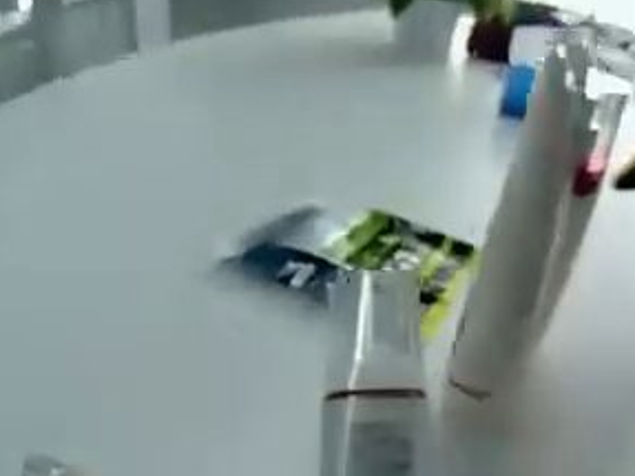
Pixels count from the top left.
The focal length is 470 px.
So how far away from us is the spot at pixel 534,435 in this picture? Round it. Don't use digits. Answer: eight inches
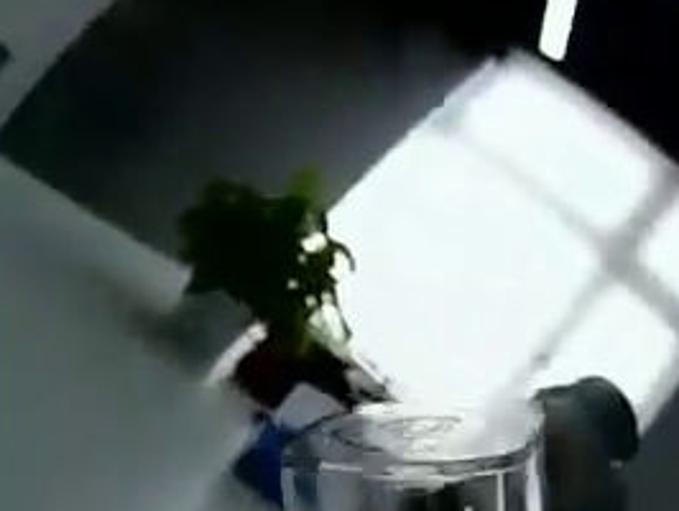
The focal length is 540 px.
So how far away from us is the spot at pixel 440,70 in this picture? Round it. Don't use digits. Answer: one hundred five inches
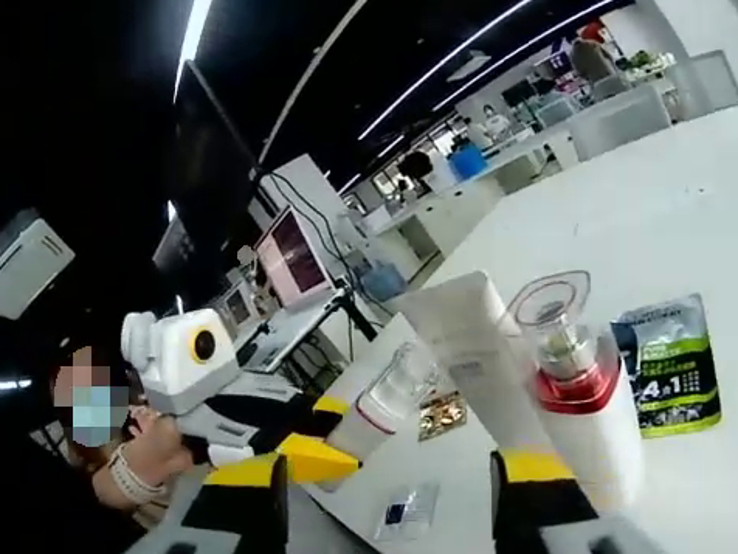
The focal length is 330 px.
So how far away from us is the spot at pixel 597,138 in this picture? Round it. Don't use digits. Answer: thirty-five inches
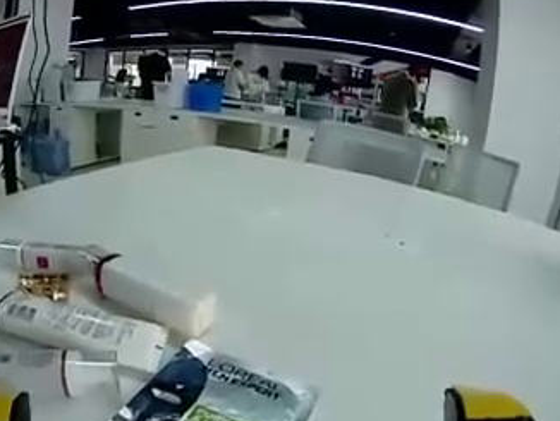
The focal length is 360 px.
So how far away from us is the spot at pixel 268,396 in this picture? Round it. Don't use digits. Answer: ten inches
